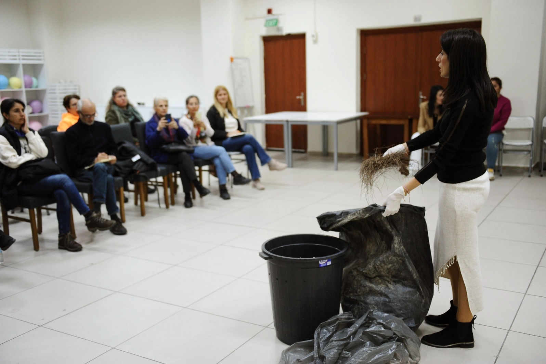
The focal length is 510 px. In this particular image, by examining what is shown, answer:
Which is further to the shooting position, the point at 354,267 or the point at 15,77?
the point at 15,77

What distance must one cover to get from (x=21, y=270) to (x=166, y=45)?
6335mm

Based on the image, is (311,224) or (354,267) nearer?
(354,267)

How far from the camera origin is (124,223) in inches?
190

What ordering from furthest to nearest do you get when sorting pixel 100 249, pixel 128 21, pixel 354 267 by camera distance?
pixel 128 21, pixel 100 249, pixel 354 267

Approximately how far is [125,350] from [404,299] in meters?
1.40

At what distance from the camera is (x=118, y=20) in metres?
9.59

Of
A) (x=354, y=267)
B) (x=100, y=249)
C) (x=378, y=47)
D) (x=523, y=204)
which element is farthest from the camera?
(x=378, y=47)

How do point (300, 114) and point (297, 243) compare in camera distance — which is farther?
point (300, 114)

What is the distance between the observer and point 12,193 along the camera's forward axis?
13.1 feet

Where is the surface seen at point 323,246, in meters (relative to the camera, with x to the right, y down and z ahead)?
(0.27, 0.34, 2.68)

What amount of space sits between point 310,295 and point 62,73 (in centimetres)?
931

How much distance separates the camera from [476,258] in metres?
2.37

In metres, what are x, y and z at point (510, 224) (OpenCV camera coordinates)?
(2.03, 0.37, 4.37)

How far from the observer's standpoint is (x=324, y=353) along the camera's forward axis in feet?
7.29

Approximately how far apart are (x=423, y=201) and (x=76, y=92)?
7.46 meters

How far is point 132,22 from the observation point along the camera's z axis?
9453mm

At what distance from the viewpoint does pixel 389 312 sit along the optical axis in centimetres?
246

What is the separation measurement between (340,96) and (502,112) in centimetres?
252

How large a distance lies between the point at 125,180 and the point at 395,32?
4.84 metres

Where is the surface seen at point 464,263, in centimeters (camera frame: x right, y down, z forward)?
(89, 38, 237)

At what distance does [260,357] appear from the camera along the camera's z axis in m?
2.43

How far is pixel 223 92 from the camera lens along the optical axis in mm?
6234
